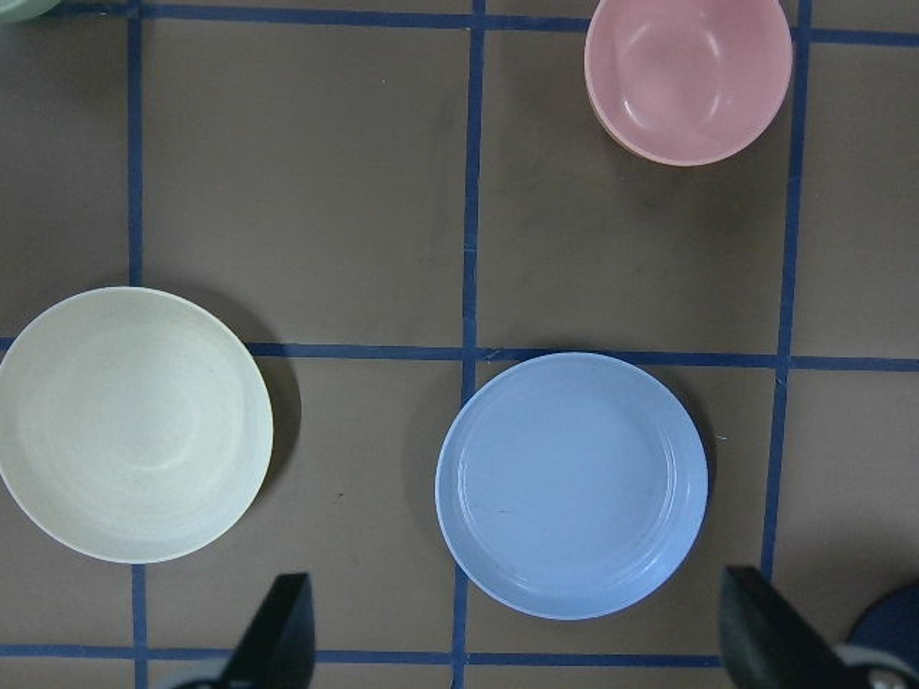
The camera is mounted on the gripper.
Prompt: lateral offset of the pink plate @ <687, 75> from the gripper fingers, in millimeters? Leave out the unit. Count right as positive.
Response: 148

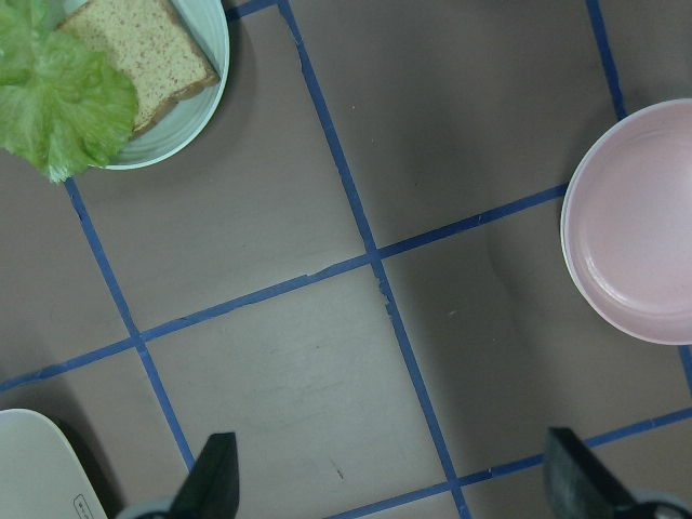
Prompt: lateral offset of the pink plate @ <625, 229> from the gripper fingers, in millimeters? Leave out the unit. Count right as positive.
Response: 226

